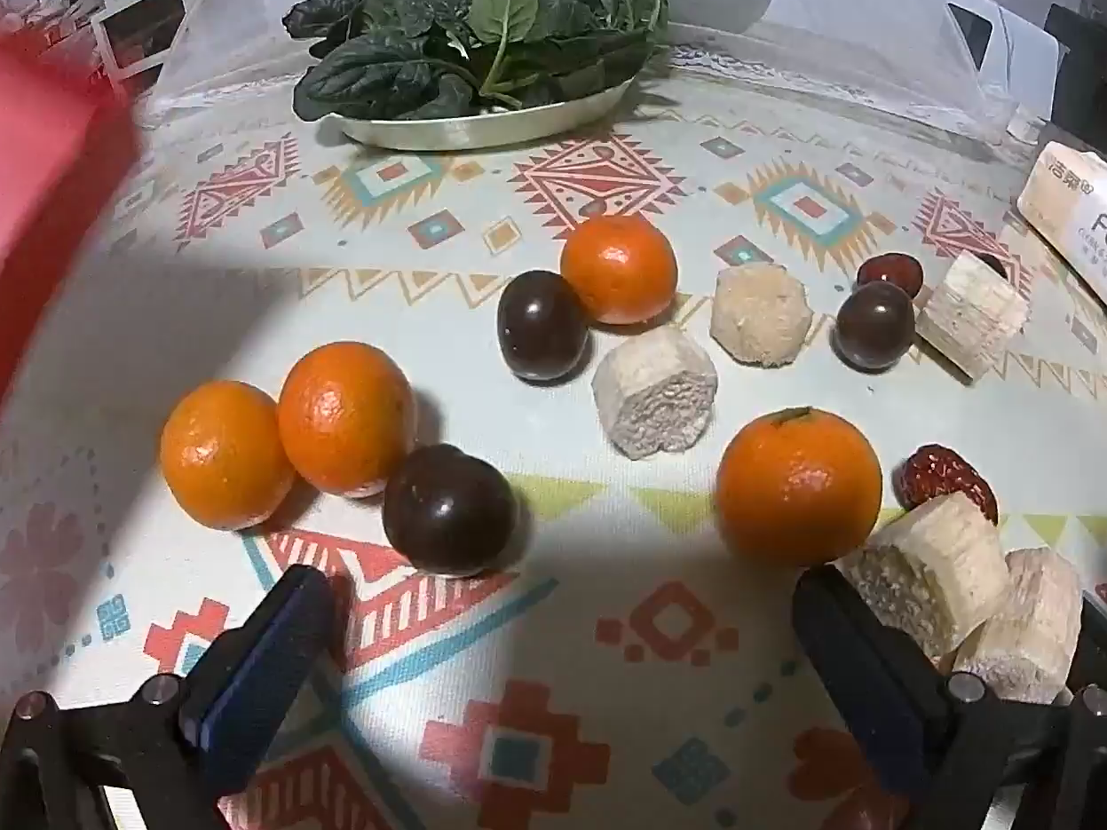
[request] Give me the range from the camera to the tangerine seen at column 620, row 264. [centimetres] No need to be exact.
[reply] 14 cm.
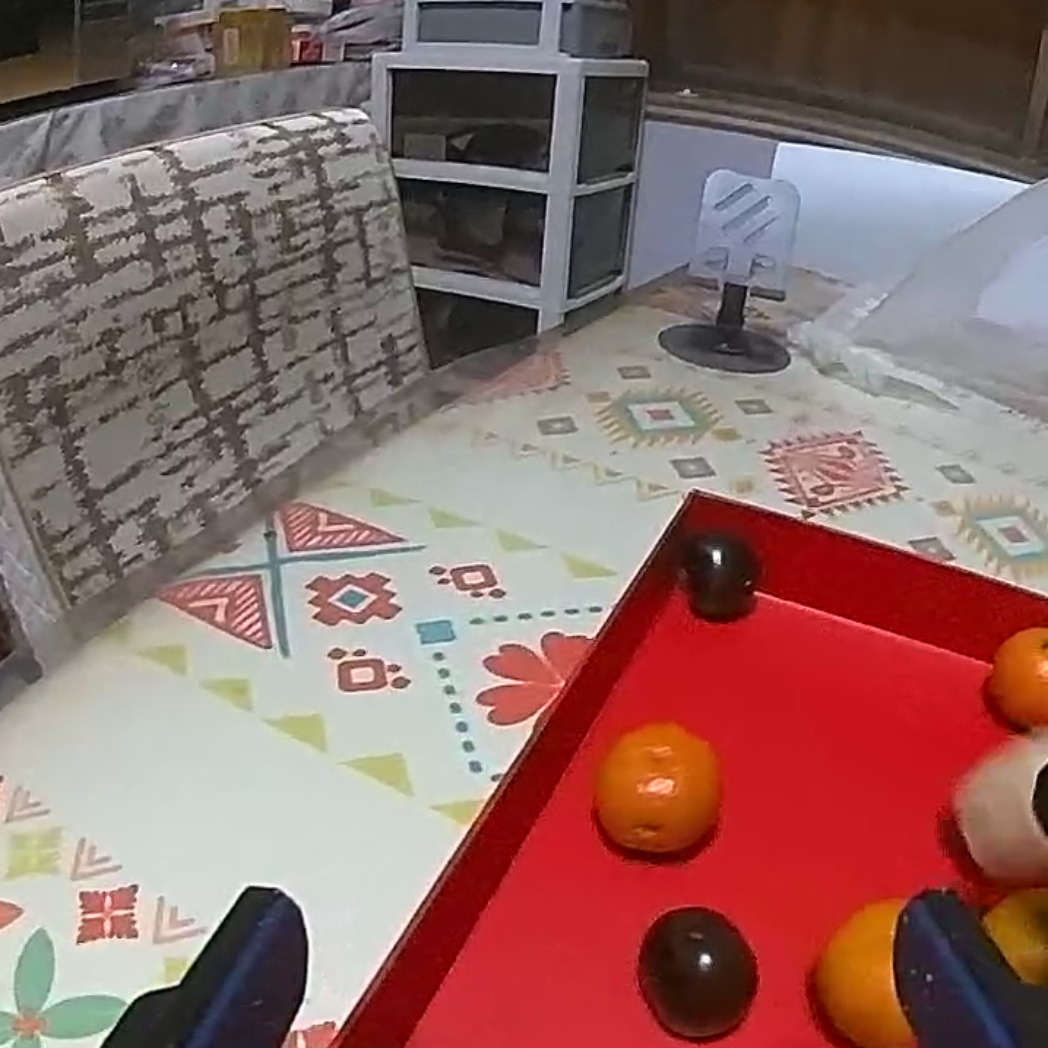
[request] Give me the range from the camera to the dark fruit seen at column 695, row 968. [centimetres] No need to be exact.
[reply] 18 cm.
